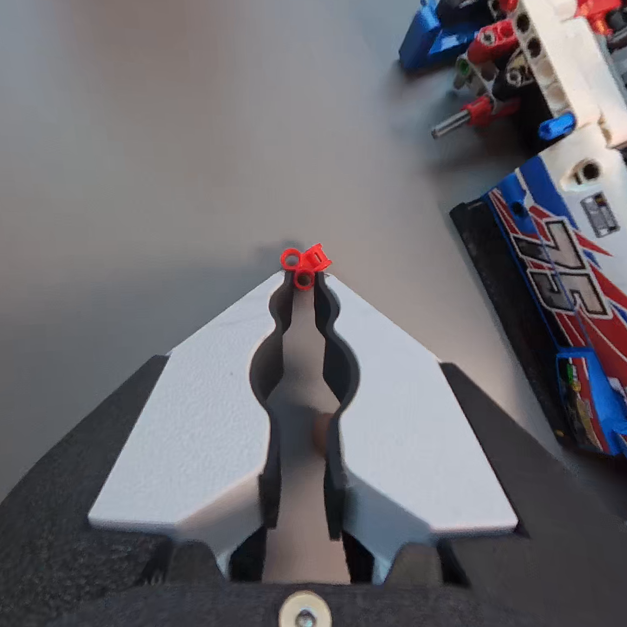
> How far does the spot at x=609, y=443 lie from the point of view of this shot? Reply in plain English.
6 inches or so.
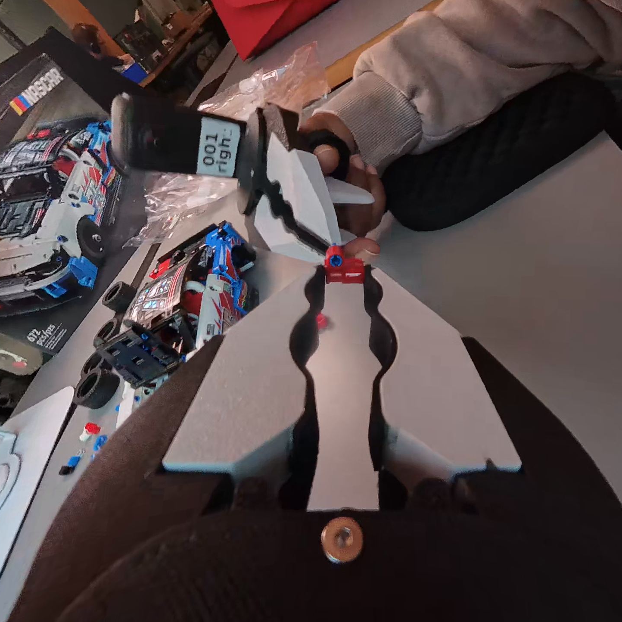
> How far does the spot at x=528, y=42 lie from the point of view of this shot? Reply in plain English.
9 inches or so.
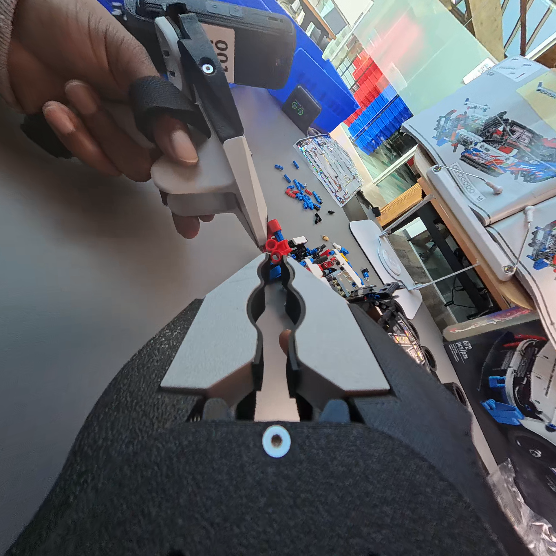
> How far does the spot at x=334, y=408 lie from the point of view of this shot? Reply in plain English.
2 inches or so.
